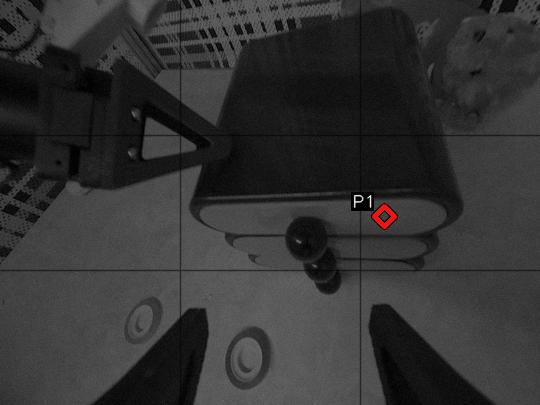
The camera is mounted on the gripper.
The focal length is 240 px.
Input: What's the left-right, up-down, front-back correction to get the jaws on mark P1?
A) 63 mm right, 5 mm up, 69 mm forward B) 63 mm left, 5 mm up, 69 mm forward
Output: A
